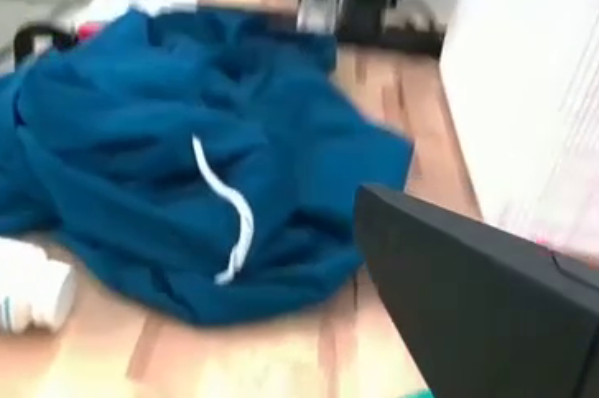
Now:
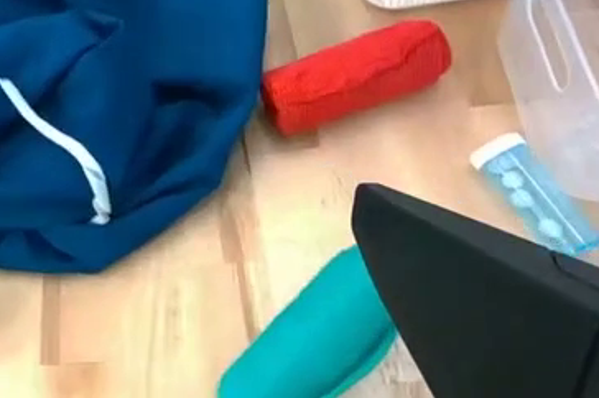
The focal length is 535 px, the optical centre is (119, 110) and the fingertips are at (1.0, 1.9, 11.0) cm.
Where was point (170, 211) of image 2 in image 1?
[280, 299]
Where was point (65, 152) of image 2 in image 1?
[226, 204]
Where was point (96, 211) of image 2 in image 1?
[229, 263]
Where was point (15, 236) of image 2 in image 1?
[143, 266]
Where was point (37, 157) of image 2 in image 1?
[197, 206]
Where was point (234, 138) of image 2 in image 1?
[349, 272]
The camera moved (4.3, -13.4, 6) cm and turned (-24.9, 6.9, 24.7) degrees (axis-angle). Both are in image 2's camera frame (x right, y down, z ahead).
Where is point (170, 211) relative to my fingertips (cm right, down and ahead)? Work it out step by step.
In image 1: (280, 299)
Lens distortion: small
Without the rotation = (280, 299) rotated by (24.9, -6.9, -24.7) degrees = (221, -2)
Disparity in y = -2 - 211 = -213 px
Pixels from centre = -2 - 110 = -112 px
Depth = (focal length * move down - pixels from centre * move ahead) / disparity = (535 * (-13.4) - (-112) * 6) / (-213) = (-7169 - (-672)) / (-213) = -6497 / (-213) = 30.5 cm
Right of the camera = (x - centre x) * depth / focal length = (170 - 119) * 30.5 / 535 = 2.9 cm
Down from the camera = (y - centre y) * depth / focal length = (211 - 110) * 30.5 / 535 = 5.8 cm
From the fingertips = (right, down, depth) - fingertips = (2.9, 5.8, 30.5) - (1.0, 1.9, 11.0) = (1.9, 3.9, 19.5) cm
Would closing now pinch that exact spot? no
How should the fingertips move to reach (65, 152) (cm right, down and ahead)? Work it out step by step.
In image 1: (226, 204)
Lens distortion: small
Without the rotation = (226, 204) rotated by (24.9, -6.9, -24.7) degrees = (143, -66)
Disparity in y = -66 - 152 = -218 px
Pixels from centre = -66 - 110 = -176 px
Depth = (focal length * move down - pixels from centre * move ahead) / disparity = (535 * (-13.4) - (-176) * 6) / (-218) = (-7169 - (-1056)) / (-218) = -6113 / (-218) = 28.0 cm
Right of the camera = (x - centre x) * depth / focal length = (65 - 119) * 28.0 / 535 = -2.8 cm
Down from the camera = (y - centre y) * depth / focal length = (152 - 110) * 28.0 / 535 = 2.2 cm
From the fingertips = (right, down, depth) - fingertips = (-2.8, 2.2, 28.0) - (1.0, 1.9, 11.0) = (-3.8, 0.3, 17.0) cm
Would closing now pinch that exact spot? no
